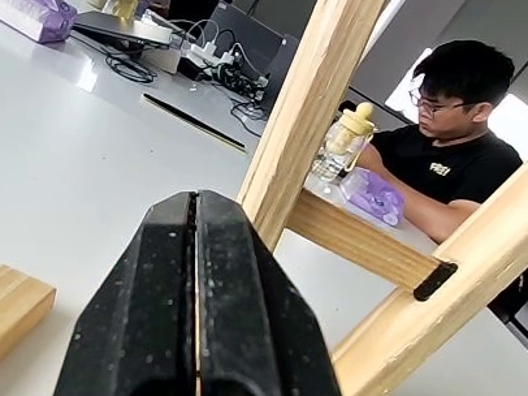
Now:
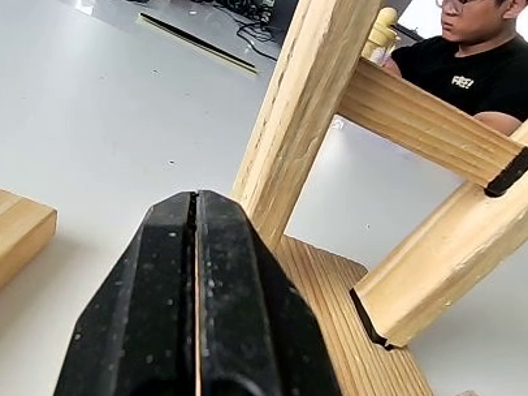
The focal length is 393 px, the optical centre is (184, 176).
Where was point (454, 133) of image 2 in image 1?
[382, 249]
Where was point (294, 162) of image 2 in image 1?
hidden
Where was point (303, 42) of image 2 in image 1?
[260, 176]
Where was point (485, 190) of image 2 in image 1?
[413, 295]
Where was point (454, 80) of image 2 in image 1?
[432, 166]
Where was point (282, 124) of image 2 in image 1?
hidden
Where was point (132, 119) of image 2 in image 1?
[127, 198]
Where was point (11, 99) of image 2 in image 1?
[24, 179]
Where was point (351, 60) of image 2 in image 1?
[295, 193]
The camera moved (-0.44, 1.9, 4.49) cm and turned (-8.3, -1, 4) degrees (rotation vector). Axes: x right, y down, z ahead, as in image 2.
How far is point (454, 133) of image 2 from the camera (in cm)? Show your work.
Match in image 1: (382, 249)
Lens distortion: small
Corrected for the turn = (382, 249) rotated by (8.3, 1, -4) degrees = (391, 178)
Disparity in x = 391 - 454 = -63 px
Pixels from centre = 391 - 184 = 207 px
Depth = (focal length × move right - pixels from centre × move ahead) / disparity = (393 × (-0.44) - 207 × 4.49) / (-63) = (-172.92 - 929.43) / (-63) = -1102.35 / (-63) = 17.5 cm
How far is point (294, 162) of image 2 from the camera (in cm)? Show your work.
Match in image 1: hidden, so can't triangulate
Depth by eye ≈ 15.9 cm
